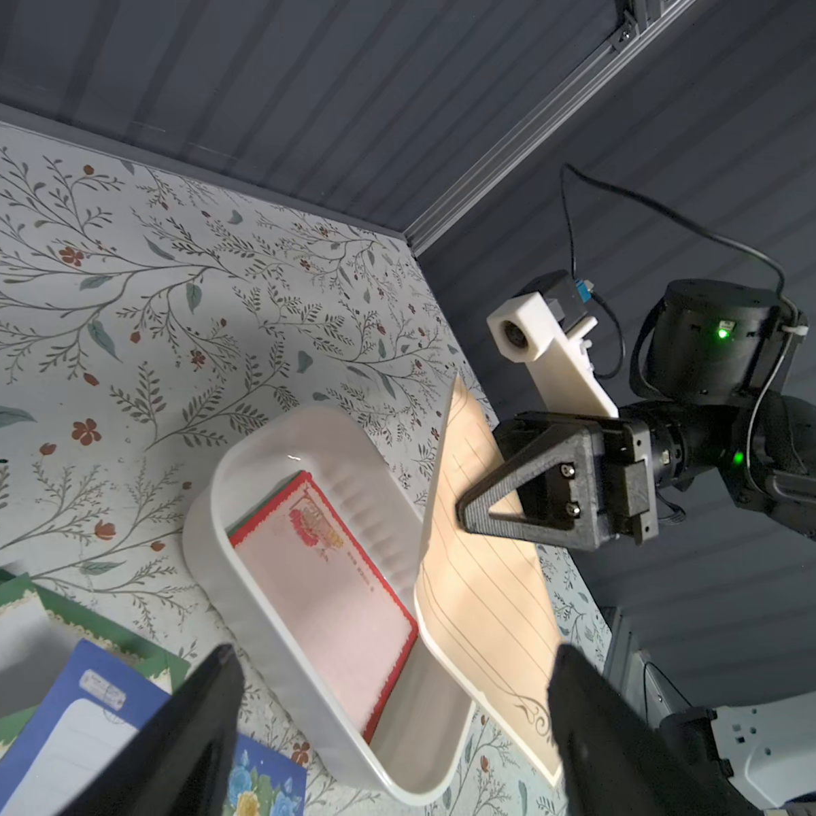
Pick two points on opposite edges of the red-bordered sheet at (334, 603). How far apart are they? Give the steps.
Real span ≈ 16.8 cm
Edge pixels: (265, 506), (393, 684)
Span in the image = √((393 − 265)² + (684 − 506)²) = 219 px
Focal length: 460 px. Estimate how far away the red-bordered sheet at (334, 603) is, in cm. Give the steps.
Depth = focal length × real span / span in the image = 460 × 16.8 / 219 = 35.3 cm
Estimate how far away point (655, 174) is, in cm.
67.8
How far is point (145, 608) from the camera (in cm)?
26.8
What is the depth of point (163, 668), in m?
0.260
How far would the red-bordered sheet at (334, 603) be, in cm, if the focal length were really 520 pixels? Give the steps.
Depth = focal length × real span / span in the image = 520 × 16.8 / 219 = 39.9 cm
